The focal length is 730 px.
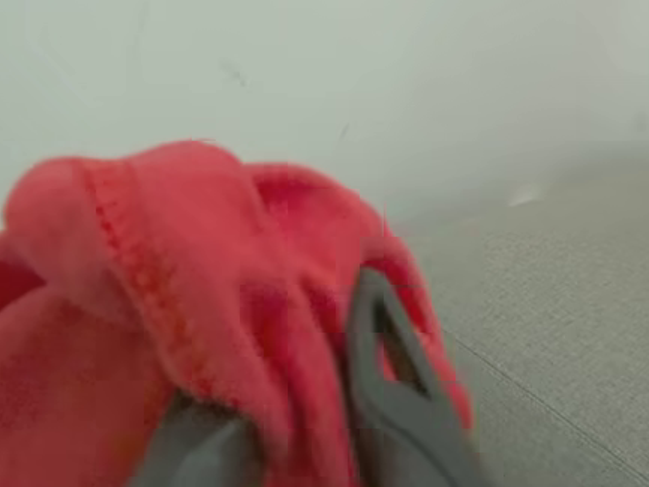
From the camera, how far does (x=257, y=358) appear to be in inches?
3.56

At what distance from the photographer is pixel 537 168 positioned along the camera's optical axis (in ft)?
3.93

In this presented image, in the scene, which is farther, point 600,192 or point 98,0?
point 600,192

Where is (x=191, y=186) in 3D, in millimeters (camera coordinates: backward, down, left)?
(-102, -8, 19)

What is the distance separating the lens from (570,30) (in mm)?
1080

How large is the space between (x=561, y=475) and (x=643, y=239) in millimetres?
276

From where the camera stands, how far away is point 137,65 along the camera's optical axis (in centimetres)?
66.1

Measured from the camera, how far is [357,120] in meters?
0.88

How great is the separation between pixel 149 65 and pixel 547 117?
2.303 feet

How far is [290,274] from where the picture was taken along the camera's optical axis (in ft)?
0.32

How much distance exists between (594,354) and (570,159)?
0.77 m

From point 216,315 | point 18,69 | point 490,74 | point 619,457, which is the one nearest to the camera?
point 216,315

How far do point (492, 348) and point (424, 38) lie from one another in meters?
0.46

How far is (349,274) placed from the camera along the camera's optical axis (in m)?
0.11

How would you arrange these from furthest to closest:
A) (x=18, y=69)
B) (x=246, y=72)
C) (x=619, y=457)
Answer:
(x=246, y=72) → (x=18, y=69) → (x=619, y=457)

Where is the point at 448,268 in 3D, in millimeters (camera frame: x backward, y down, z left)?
(-639, 22, -107)

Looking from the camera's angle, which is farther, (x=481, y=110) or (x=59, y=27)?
(x=481, y=110)

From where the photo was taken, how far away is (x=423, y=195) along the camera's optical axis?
103.8 centimetres

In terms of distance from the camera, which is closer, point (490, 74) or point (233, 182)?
point (233, 182)

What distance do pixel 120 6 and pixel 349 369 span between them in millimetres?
602

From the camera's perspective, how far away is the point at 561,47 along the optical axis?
1083mm

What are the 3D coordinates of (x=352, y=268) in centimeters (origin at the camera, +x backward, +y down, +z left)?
(-11.0, 0.4, -0.4)
